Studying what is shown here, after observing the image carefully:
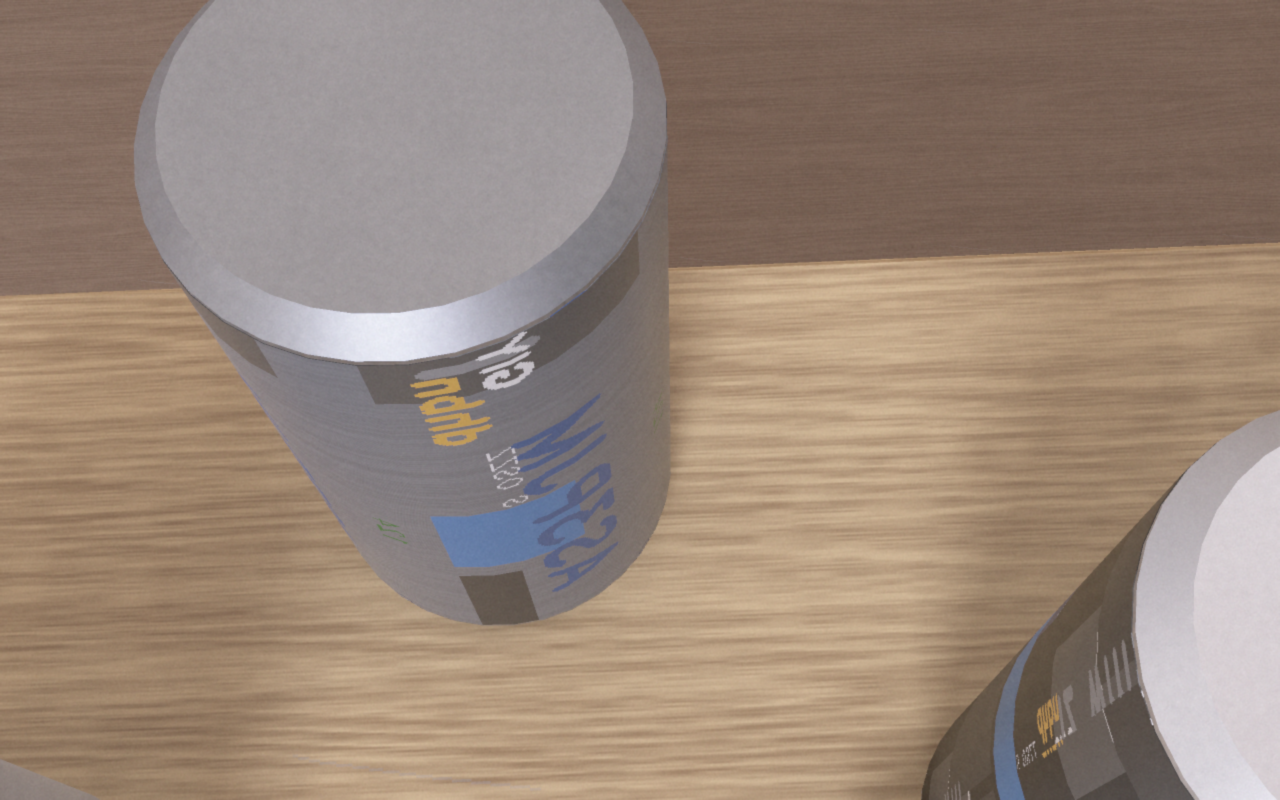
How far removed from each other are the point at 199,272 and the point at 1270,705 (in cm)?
12.1

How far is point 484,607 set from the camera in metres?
0.25

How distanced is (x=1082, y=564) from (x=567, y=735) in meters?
0.10

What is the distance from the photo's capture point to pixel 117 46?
113.6cm

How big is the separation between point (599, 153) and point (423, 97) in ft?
0.08

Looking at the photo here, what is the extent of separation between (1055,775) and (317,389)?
9.8cm

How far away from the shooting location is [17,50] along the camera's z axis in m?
1.14

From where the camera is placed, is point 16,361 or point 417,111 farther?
point 16,361

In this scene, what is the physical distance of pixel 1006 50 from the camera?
111.2 cm

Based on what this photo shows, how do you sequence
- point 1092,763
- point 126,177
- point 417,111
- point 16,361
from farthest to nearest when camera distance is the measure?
point 126,177 → point 16,361 → point 417,111 → point 1092,763

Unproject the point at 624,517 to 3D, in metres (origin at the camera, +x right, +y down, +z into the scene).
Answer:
(-0.003, 0.020, 0.238)

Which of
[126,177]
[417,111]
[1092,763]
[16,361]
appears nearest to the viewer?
[1092,763]

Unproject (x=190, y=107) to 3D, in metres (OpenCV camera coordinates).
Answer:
(-0.055, -0.036, 0.166)

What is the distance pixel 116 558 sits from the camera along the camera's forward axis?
27.1 centimetres

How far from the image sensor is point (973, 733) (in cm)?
20.4

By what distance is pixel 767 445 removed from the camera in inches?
10.95

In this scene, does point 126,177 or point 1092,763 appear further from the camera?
point 126,177

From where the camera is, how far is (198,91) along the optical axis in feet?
0.55

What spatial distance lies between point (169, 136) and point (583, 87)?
50 millimetres

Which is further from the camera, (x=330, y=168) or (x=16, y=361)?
(x=16, y=361)

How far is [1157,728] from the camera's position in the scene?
4.94 inches

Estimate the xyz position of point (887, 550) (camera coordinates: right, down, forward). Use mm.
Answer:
(48, 29, 268)

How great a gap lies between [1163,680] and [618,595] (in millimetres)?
150
